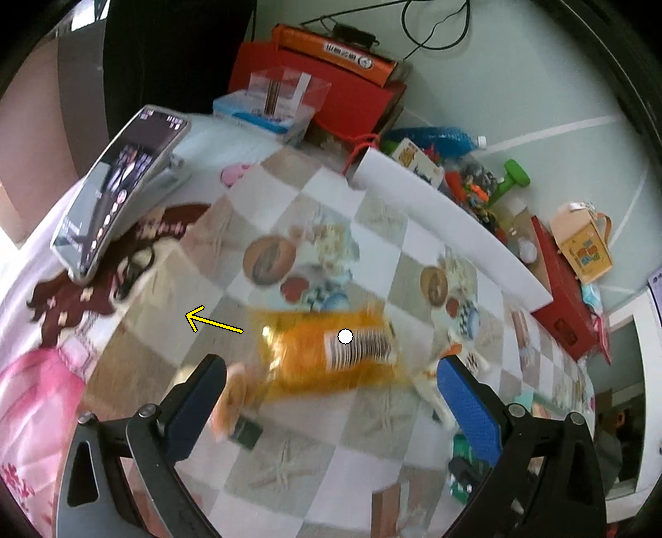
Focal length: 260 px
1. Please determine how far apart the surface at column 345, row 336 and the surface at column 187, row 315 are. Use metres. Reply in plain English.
Just about 0.106 m.
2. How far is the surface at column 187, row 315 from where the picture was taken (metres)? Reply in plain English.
It's 0.153 m away.
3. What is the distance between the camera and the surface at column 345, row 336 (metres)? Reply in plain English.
I'd estimate 0.144 m.
